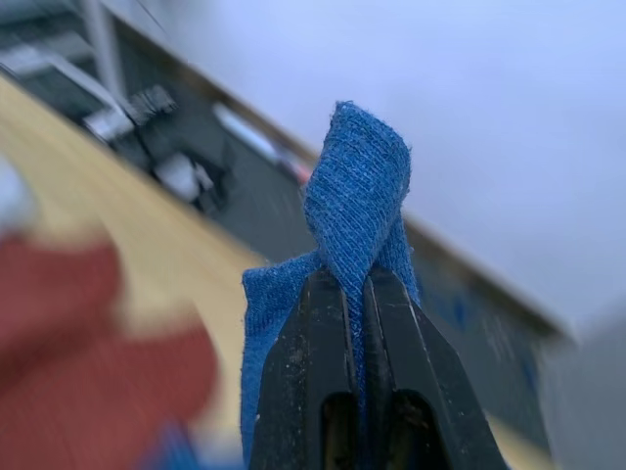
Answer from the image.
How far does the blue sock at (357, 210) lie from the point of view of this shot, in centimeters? 8.7 centimeters
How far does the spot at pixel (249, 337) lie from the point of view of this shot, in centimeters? 11.4 centimeters
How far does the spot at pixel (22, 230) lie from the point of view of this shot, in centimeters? 24.7 centimeters
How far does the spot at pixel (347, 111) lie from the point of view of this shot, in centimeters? 9.4 centimeters
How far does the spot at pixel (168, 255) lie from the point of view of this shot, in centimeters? 26.2 centimeters
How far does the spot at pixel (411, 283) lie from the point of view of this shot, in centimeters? 10.0 centimeters
